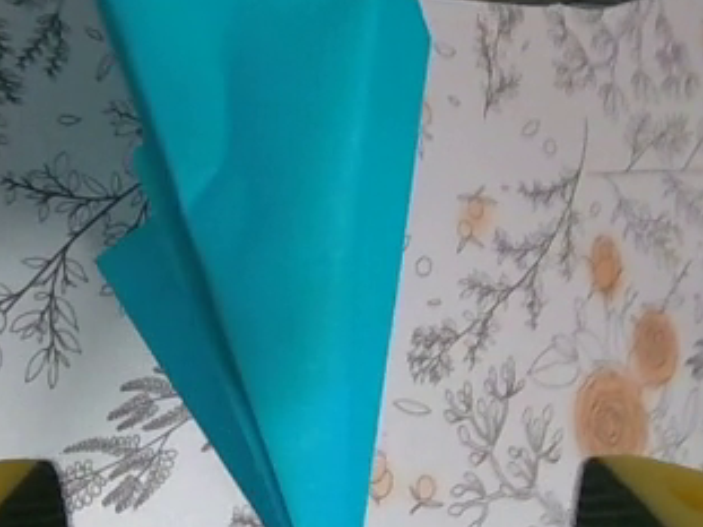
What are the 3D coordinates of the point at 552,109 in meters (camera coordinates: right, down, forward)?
(0.074, -0.057, 0.323)

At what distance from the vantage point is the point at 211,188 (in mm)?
140

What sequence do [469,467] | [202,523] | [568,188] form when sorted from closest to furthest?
[202,523], [469,467], [568,188]

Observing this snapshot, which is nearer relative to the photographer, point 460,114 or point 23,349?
point 23,349

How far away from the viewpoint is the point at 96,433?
0.20m

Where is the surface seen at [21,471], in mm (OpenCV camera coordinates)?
(-32, 20, 86)

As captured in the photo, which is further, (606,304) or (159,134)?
(606,304)

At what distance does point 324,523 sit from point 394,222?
0.177 ft

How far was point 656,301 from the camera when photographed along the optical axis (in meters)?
0.35

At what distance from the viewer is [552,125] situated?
0.32m

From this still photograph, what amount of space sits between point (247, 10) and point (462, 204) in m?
0.16

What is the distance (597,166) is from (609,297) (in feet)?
0.16

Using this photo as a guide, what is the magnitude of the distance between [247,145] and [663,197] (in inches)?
10.26

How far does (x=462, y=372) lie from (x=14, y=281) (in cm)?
14.0

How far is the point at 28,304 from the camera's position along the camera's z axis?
197 millimetres

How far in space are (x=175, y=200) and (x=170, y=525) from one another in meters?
0.10

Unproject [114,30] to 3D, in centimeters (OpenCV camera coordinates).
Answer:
(-3.8, -3.7, 13.6)

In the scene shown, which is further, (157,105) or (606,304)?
(606,304)

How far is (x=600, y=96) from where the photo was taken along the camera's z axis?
34.3 cm

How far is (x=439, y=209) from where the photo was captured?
0.28 meters

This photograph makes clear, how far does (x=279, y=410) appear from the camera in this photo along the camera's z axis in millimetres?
148

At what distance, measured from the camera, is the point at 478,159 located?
0.29 m

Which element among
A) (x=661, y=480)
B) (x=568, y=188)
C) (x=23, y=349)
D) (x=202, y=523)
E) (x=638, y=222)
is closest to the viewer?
(x=661, y=480)
